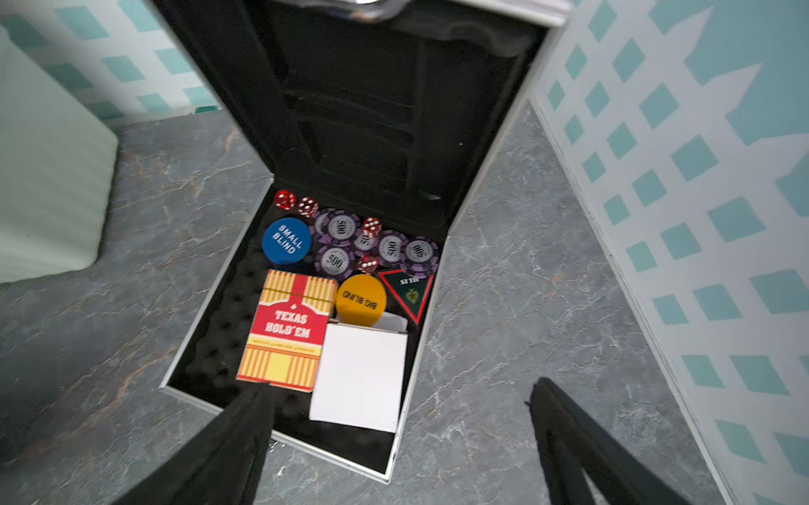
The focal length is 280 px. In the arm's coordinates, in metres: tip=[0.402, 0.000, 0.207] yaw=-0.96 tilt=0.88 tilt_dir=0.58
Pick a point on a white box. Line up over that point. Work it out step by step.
White box: pixel (361, 376)
Spot straight below the gripper: (393, 389)
Offset right in the picture ≈ -0.028 m
Offset up in the picture ≈ 0.009 m
Picture right, in the arm's axes = (cos(yaw), sin(yaw)) = (cos(-0.96), sin(-0.96)) = (0.574, -0.819)
Picture up, in the arm's axes = (-sin(yaw), cos(yaw)) = (0.819, 0.574)
Move = offset right × picture right + offset up × picture up = -0.028 × (0.574, -0.819) + 0.009 × (0.819, 0.574) = (-0.009, 0.028) m
New position = tip + move = (0.402, 0.000) + (-0.009, 0.028) = (0.393, 0.028) m
Distance to move = √((-0.009)² + 0.028²) = 0.029 m
Already lined up (within 0.02 m)? 0.029 ≥ 0.02, so no
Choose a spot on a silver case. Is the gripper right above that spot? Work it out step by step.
Silver case: pixel (328, 455)
Spot straight below the gripper: (393, 389)
Offset right in the picture ≈ -0.053 m
Offset up in the picture ≈ -0.046 m
Picture right, in the arm's axes = (cos(yaw), sin(yaw)) = (cos(-0.96), sin(-0.96)) = (0.574, -0.819)
Picture up, in the arm's axes = (-sin(yaw), cos(yaw)) = (0.819, 0.574)
Move = offset right × picture right + offset up × picture up = -0.053 × (0.574, -0.819) + (-0.046) × (0.819, 0.574) = (-0.068, 0.017) m
New position = tip + move = (0.402, 0.000) + (-0.068, 0.017) = (0.334, 0.017) m
Distance to move = √((-0.068)² + 0.017²) = 0.070 m
Lined up (within 0.02 m)? 0.070 ≥ 0.02, so no
